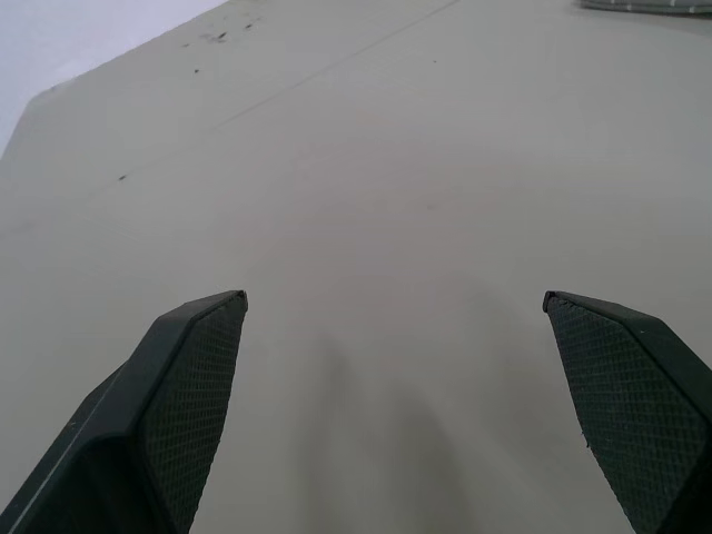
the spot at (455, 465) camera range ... 3.7 inches
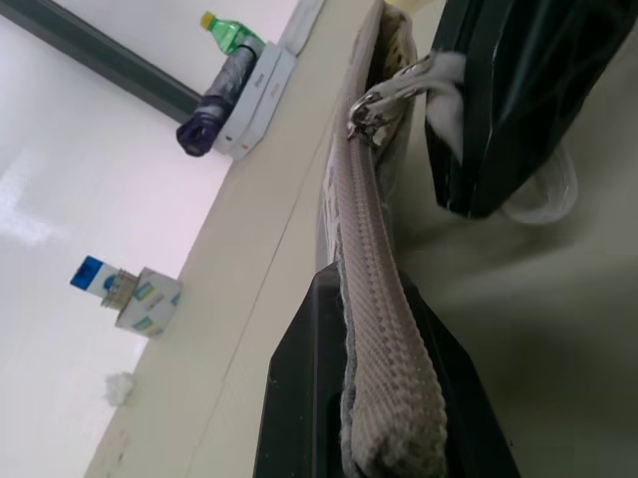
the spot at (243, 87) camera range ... 23.8 inches
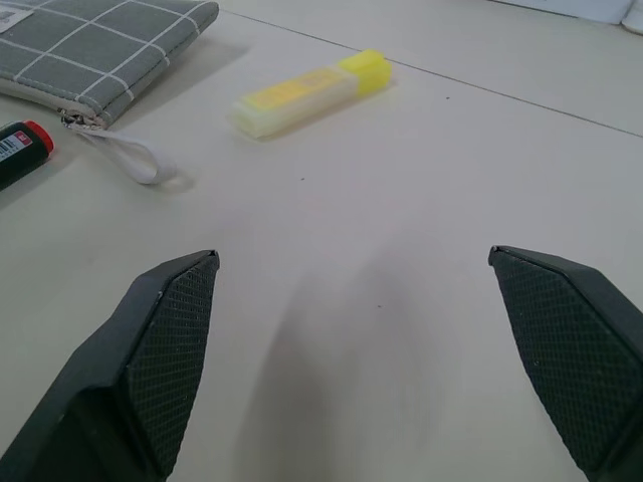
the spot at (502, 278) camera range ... 3.8 inches
